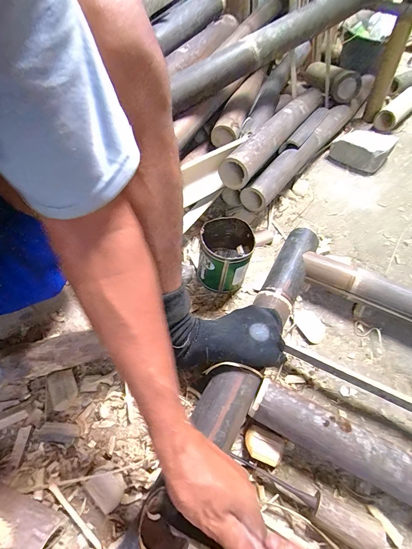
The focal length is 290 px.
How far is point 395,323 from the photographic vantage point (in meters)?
0.541

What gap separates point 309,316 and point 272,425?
22.5 cm

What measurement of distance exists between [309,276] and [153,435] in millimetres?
402

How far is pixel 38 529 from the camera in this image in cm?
33.6

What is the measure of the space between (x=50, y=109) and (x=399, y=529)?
587mm

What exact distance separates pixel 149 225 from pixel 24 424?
37.5 centimetres

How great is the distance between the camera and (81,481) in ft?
1.303

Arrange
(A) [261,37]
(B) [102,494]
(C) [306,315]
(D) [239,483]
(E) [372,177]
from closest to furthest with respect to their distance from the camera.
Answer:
(D) [239,483] < (B) [102,494] < (C) [306,315] < (A) [261,37] < (E) [372,177]

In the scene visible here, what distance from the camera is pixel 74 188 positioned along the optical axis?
0.217 m

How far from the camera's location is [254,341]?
424 mm

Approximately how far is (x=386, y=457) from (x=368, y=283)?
10.79 inches

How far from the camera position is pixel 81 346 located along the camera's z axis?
474mm

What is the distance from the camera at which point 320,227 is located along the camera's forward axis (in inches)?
27.62

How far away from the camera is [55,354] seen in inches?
18.31

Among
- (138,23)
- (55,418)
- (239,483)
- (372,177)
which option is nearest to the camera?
(138,23)

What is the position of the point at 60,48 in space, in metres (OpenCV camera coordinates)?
(-0.083, -0.129, 0.165)

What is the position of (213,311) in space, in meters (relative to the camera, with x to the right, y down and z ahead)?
(0.014, 0.072, 0.562)

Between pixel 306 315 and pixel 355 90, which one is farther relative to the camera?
pixel 355 90

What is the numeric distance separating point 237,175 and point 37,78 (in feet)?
1.497

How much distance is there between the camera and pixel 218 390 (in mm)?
411

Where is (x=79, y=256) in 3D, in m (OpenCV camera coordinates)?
(-0.117, -0.016, 0.269)

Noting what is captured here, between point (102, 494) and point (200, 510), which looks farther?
point (102, 494)

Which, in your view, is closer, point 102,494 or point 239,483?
point 239,483
